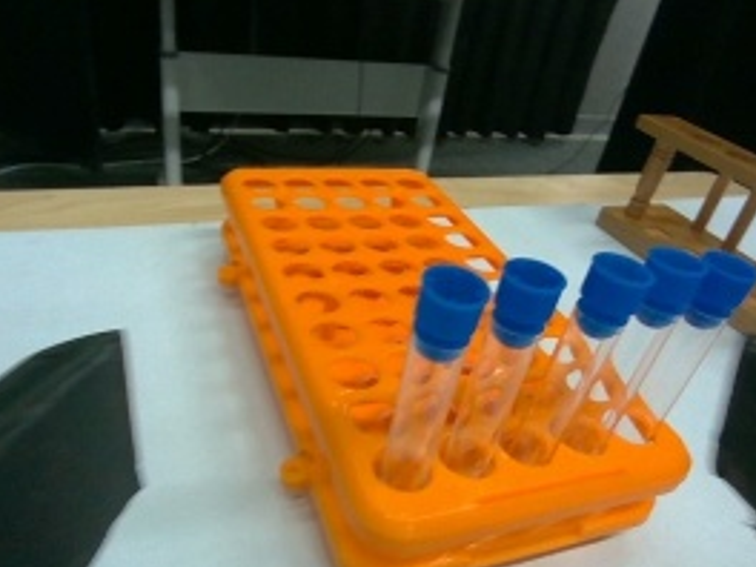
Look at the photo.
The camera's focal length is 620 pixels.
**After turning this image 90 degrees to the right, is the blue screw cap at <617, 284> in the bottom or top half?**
bottom

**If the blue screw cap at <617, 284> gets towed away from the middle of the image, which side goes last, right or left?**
left

